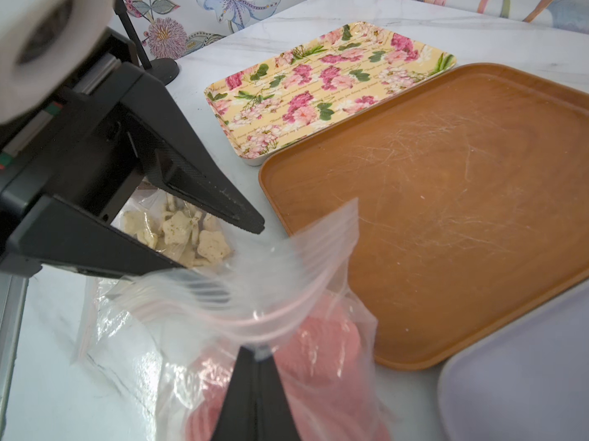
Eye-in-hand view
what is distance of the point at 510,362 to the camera About 186 millimetres
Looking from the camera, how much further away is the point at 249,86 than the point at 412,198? About 169 millimetres
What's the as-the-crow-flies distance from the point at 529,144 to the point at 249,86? About 351 millimetres
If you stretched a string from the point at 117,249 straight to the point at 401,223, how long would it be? About 220 millimetres
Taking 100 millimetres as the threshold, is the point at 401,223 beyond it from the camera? Yes
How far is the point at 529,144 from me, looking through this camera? About 286 millimetres
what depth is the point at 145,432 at About 180 millimetres
